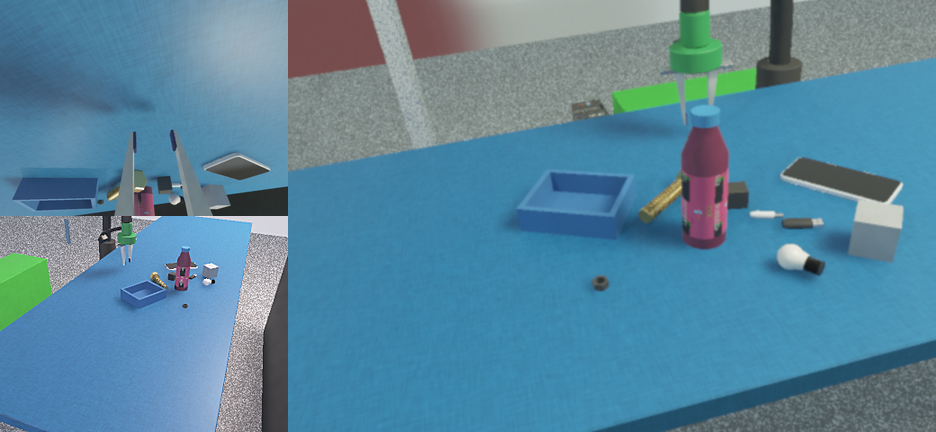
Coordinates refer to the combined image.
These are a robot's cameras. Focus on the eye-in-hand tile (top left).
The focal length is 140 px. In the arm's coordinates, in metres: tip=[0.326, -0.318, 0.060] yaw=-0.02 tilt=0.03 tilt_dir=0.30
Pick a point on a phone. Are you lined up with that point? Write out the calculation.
Phone: pixel (236, 166)
Where the gripper would land: (150, 114)
Error right in the image ~ 0.157 m
Error up in the image ~ -0.151 m
Image right, in the arm's axes = (cos(yaw), sin(yaw)) = (cos(-0.02), sin(-0.02)) = (1.000, -0.020)
Image up, in the arm's axes = (-sin(yaw), cos(yaw)) = (0.020, 1.000)
Move = error right * image right + error up * image up = 0.157 * (1.000, -0.020) + (-0.151) * (0.020, 1.000) = (0.154, -0.154) m
Target = tip + move = (0.326, -0.318) + (0.154, -0.154) = (0.480, -0.472) m
Distance to move = sqrt(0.154**2 + (-0.154)**2) = 0.218 m
Lined up (within 0.02 m)? 0.218 >= 0.02, so no
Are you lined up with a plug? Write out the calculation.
Plug: pixel (176, 184)
Where the gripper would land: (150, 114)
Error right in the image ~ 0.063 m
Error up in the image ~ -0.245 m
Image right, in the arm's axes = (cos(yaw), sin(yaw)) = (cos(-0.02), sin(-0.02)) = (1.000, -0.020)
Image up, in the arm's axes = (-sin(yaw), cos(yaw)) = (0.020, 1.000)
Move = error right * image right + error up * image up = 0.063 * (1.000, -0.020) + (-0.245) * (0.020, 1.000) = (0.058, -0.246) m
Target = tip + move = (0.326, -0.318) + (0.058, -0.246) = (0.384, -0.564) m
Distance to move = sqrt(0.058**2 + (-0.246)**2) = 0.253 m
Lined up (within 0.02 m)? 0.253 >= 0.02, so no
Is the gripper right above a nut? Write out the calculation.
Nut: pixel (100, 202)
Where the gripper would land: (150, 114)
Error right in the image ~ -0.136 m
Error up in the image ~ -0.358 m
Image right, in the arm's axes = (cos(yaw), sin(yaw)) = (cos(-0.02), sin(-0.02)) = (1.000, -0.020)
Image up, in the arm's axes = (-sin(yaw), cos(yaw)) = (0.020, 1.000)
Move = error right * image right + error up * image up = -0.136 * (1.000, -0.020) + (-0.358) * (0.020, 1.000) = (-0.143, -0.355) m
Target = tip + move = (0.326, -0.318) + (-0.143, -0.355) = (0.183, -0.673) m
Distance to move = sqrt((-0.143)**2 + (-0.355)**2) = 0.383 m
Lined up (within 0.02 m)? 0.383 >= 0.02, so no
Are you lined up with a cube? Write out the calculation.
Cube: pixel (164, 184)
Where the gripper would land: (150, 114)
Error right in the image ~ 0.029 m
Error up in the image ~ -0.198 m
Image right, in the arm's axes = (cos(yaw), sin(yaw)) = (cos(-0.02), sin(-0.02)) = (1.000, -0.020)
Image up, in the arm's axes = (-sin(yaw), cos(yaw)) = (0.020, 1.000)
Move = error right * image right + error up * image up = 0.029 * (1.000, -0.020) + (-0.198) * (0.020, 1.000) = (0.025, -0.199) m
Target = tip + move = (0.326, -0.318) + (0.025, -0.199) = (0.351, -0.517) m
Distance to move = sqrt(0.025**2 + (-0.199)**2) = 0.201 m
Lined up (within 0.02 m)? 0.201 >= 0.02, so no
